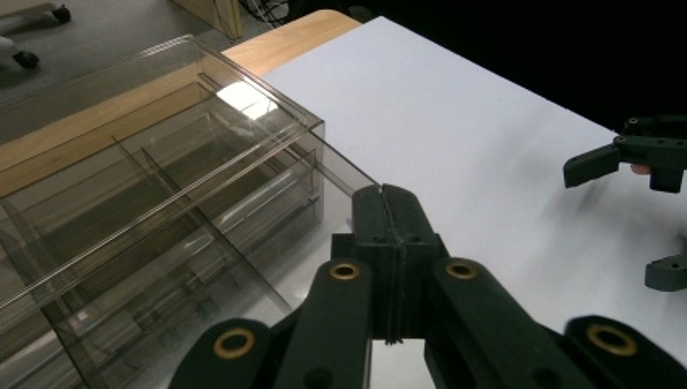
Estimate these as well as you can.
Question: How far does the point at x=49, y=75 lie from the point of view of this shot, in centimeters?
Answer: Looks like 134.9 cm.

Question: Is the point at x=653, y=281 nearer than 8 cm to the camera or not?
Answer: No.

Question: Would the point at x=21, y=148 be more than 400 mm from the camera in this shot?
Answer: No.

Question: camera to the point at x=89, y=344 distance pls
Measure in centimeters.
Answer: I'd estimate 16.3 cm.

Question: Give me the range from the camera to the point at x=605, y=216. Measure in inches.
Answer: 12.0 in from the camera.

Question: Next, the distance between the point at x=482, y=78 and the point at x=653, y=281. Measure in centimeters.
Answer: About 28.9 cm.

